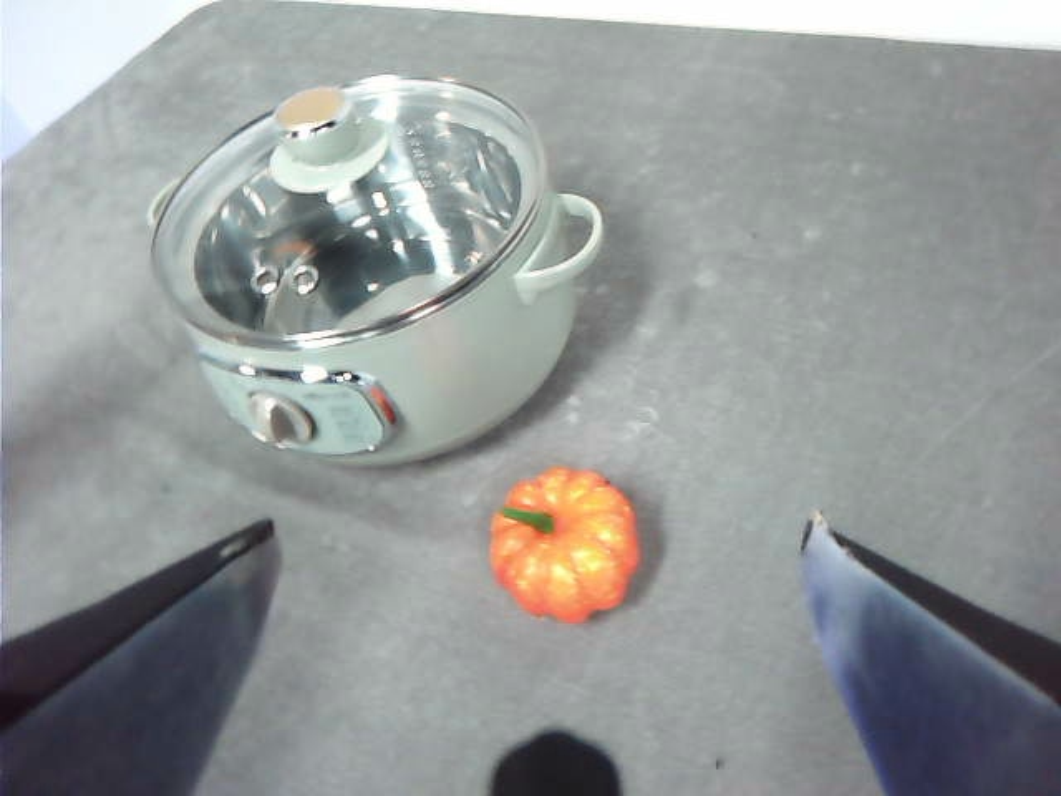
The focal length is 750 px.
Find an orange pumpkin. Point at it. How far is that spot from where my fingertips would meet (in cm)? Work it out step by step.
Where the fingertips would meet: pixel (543, 539), depth ≈ 13.4 cm
Orange pumpkin: pixel (566, 554), depth ≈ 38.2 cm
Forward = object depth - fingertip depth = 38.2 - 13.4 = 24.8 cm
Right of the fingertips ≈ 1.2 cm
Down from the fingertips ≈ 5.6 cm
Total distance = √(forward² + right² + down²) = √(24.8² + 1.2² + 5.6²) = 25.5 cm
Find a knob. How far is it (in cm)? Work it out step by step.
Location: (282, 423)
Edge pixels: (251, 418), (310, 418)
Size in pixels = 310 - 251 = 59 px
True size ≈ 3.5 cm
Distance = focal length · true size / size in pixels = 750 · 3.5 / 59 = 44.5 cm
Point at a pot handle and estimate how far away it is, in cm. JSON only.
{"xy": [532, 281], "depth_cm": 40.8}
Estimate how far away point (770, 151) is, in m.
0.620
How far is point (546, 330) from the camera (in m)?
0.458
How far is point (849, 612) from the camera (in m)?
0.114
